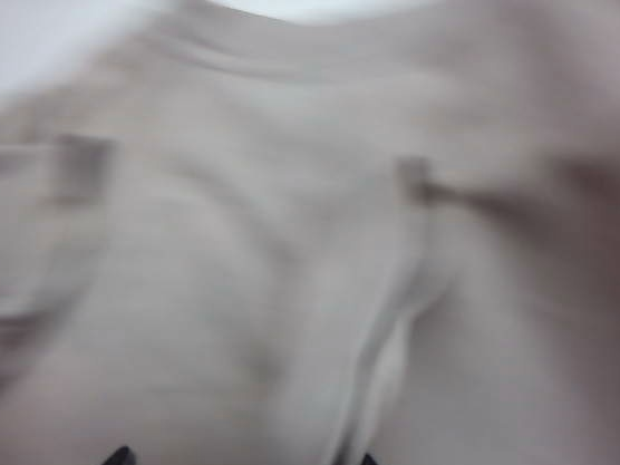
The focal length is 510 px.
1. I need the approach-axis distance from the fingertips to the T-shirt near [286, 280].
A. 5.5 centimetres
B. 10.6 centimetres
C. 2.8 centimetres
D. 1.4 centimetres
B. 10.6 centimetres
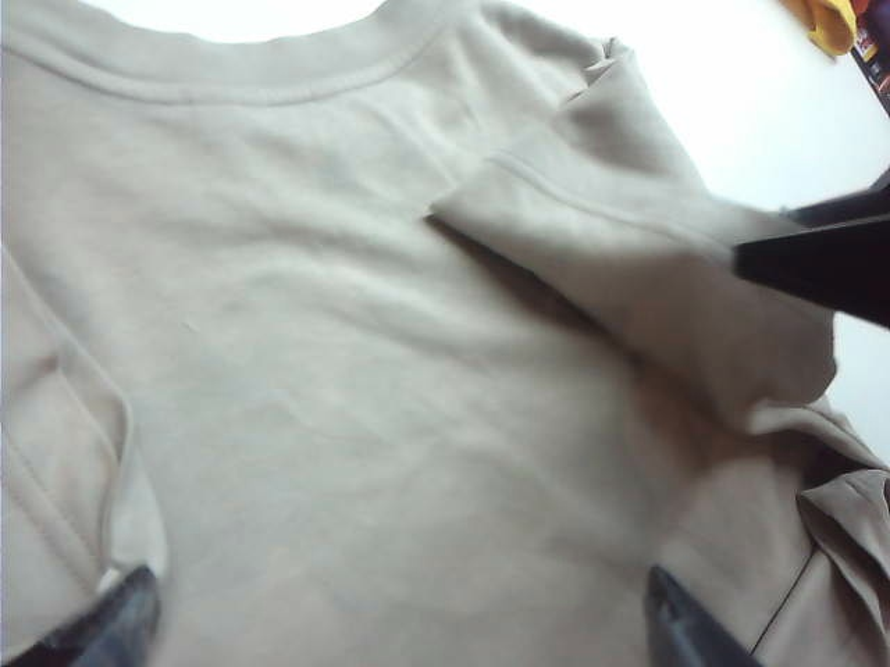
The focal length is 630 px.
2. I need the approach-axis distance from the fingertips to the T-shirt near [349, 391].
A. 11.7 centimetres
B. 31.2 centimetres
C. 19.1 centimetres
A. 11.7 centimetres
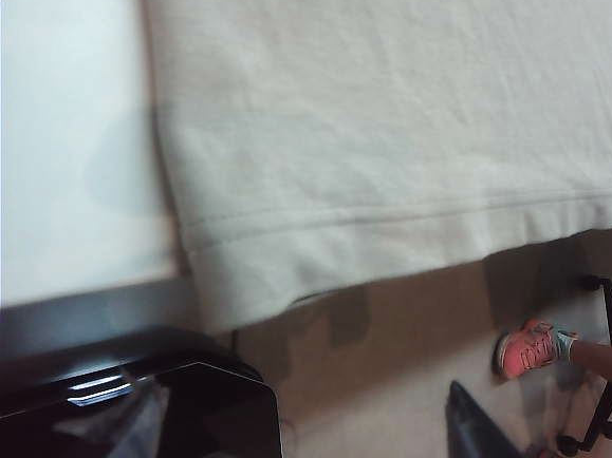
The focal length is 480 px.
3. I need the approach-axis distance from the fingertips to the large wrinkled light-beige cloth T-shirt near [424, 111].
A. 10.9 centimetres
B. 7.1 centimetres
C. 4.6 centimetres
A. 10.9 centimetres
